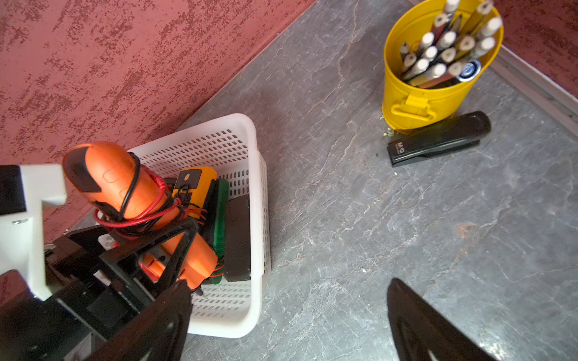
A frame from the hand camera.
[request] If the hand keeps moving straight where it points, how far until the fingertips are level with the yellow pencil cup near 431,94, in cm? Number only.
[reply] 14.1
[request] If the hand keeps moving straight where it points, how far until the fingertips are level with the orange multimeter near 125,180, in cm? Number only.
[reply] 8.7
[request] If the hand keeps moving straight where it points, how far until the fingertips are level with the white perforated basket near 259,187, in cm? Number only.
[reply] 15.7
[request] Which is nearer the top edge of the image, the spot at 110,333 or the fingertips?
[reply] the fingertips
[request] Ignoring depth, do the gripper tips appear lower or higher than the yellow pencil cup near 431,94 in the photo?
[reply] lower
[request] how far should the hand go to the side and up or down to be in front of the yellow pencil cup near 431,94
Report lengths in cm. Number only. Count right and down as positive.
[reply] [+13.5, -6.8]
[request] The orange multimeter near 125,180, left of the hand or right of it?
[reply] left
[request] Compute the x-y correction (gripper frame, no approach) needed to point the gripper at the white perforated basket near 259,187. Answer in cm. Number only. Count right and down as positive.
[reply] [-3.5, +3.6]
